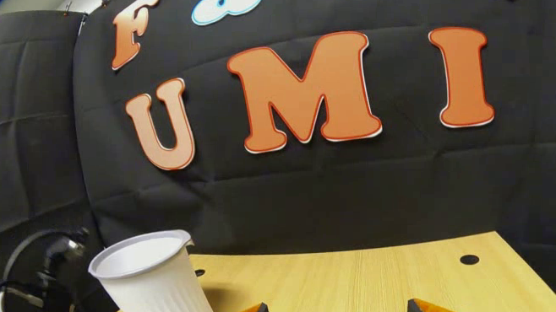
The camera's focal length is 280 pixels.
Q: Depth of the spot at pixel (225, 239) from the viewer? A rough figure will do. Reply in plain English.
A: Relative to the camera, the spot at pixel (225, 239) sits at a depth of 0.91 meters.
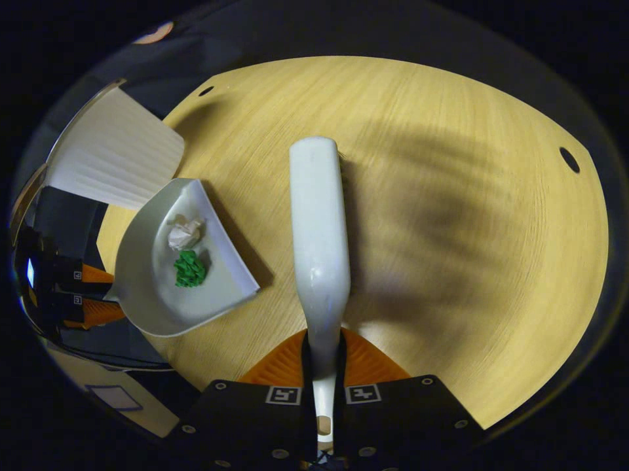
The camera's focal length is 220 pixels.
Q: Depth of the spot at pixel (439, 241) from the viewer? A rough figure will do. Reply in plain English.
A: Relative to the camera, the spot at pixel (439, 241) sits at a depth of 0.17 meters.
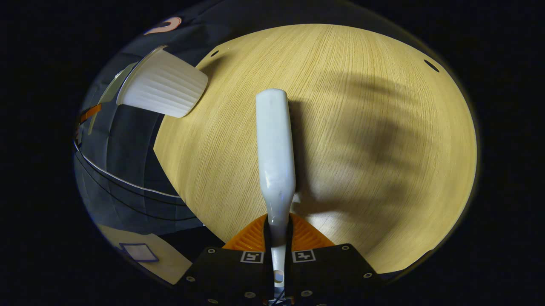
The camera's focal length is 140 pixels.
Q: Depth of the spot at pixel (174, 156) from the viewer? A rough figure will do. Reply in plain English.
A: Relative to the camera, the spot at pixel (174, 156) sits at a depth of 0.26 meters.
